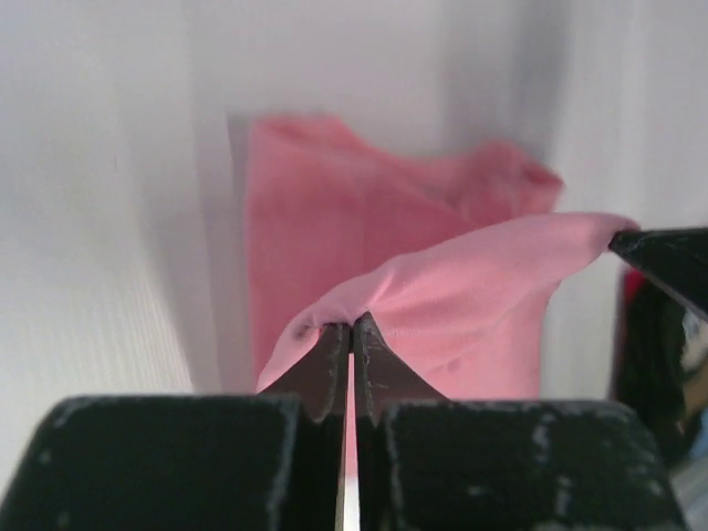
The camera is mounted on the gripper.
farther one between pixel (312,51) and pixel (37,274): pixel (312,51)
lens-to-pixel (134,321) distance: 218 mm
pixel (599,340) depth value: 415 mm
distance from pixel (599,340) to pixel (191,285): 384 mm
